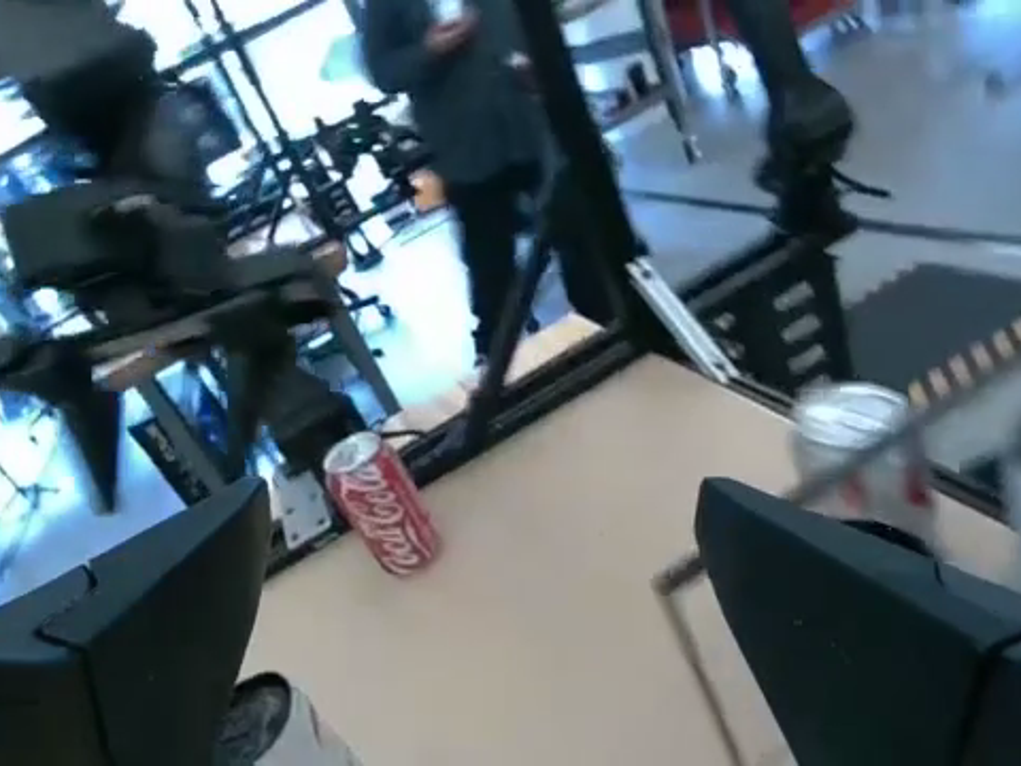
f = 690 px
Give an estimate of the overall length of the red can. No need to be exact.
13 cm
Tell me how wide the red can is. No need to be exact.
6 cm
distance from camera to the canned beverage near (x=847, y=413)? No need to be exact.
37 cm
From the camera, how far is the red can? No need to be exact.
59 cm
